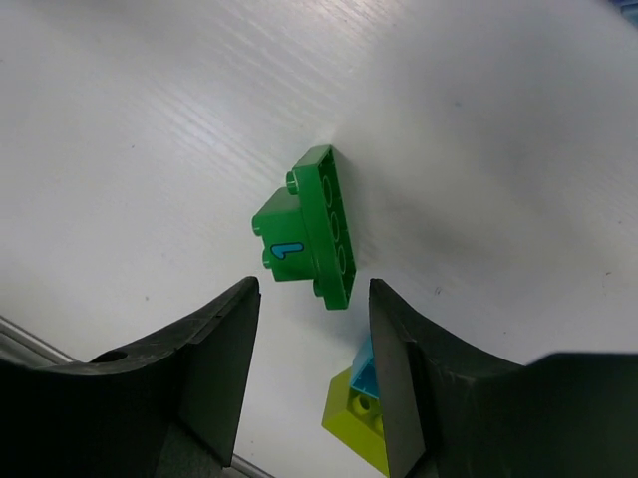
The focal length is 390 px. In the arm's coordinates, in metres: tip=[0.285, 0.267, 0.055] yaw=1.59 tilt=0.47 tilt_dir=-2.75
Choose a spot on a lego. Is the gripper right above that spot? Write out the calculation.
Lego: at (300, 223)
Where the gripper would land: (316, 277)
Error right in the image ~ -0.007 m
Error up in the image ~ 0.021 m
Image right, in the arm's axes = (cos(yaw), sin(yaw)) = (cos(1.59), sin(1.59)) = (-0.019, 1.000)
Image up, in the arm's axes = (-sin(yaw), cos(yaw)) = (-1.000, -0.019)
Move = error right * image right + error up * image up = -0.007 * (-0.019, 1.000) + 0.021 * (-1.000, -0.019) = (-0.021, -0.007) m
New position = tip + move = (0.285, 0.267) + (-0.021, -0.007) = (0.264, 0.260) m
Length of the move = sqrt((-0.021)**2 + (-0.007)**2) = 0.022 m
Lined up (within 0.02 m)? 0.022 >= 0.02, so no
